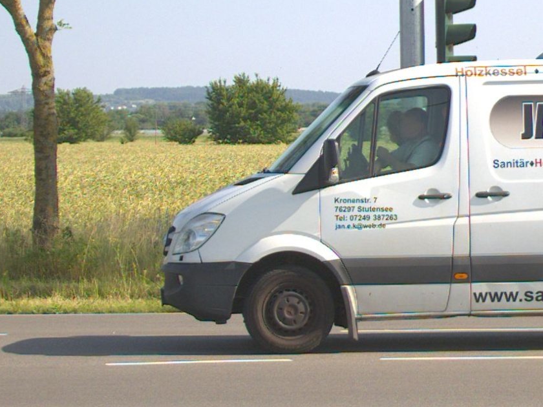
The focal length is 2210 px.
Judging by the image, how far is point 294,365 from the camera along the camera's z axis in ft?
53.0

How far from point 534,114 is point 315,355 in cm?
251

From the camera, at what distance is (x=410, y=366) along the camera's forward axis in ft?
52.4

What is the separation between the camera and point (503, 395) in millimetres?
13895

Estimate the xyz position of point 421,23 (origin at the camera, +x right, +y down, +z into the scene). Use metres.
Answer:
(1.66, -1.98, 24.44)

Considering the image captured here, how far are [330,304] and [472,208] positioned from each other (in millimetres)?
1323

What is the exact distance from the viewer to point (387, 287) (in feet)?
56.0

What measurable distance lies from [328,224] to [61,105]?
16.5 m

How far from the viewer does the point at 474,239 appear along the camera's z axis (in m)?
17.1

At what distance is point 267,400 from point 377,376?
172 cm

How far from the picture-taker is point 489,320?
17.2 m

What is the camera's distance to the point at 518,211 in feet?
56.1

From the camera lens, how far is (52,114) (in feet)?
109

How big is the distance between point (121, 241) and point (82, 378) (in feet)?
58.9

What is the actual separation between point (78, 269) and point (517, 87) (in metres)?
16.5

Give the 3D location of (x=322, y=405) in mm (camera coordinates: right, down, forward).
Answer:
(307, 1215, 13466)

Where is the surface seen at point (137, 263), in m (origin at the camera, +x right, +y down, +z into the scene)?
(-1.98, 0.88, 32.89)

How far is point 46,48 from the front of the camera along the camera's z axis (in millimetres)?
32937
